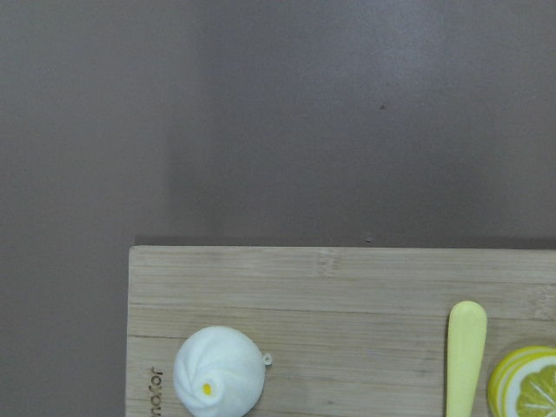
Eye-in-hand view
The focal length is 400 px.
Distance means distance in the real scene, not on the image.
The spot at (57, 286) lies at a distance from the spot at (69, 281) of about 0.010 m.
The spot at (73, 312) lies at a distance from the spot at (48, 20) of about 0.239 m.
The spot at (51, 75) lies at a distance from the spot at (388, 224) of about 0.292 m.
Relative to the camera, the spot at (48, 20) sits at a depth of 0.330 m.
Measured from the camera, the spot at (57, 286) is 0.319 m away.
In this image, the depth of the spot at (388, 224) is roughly 0.281 m.
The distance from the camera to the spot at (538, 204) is 0.266 m.
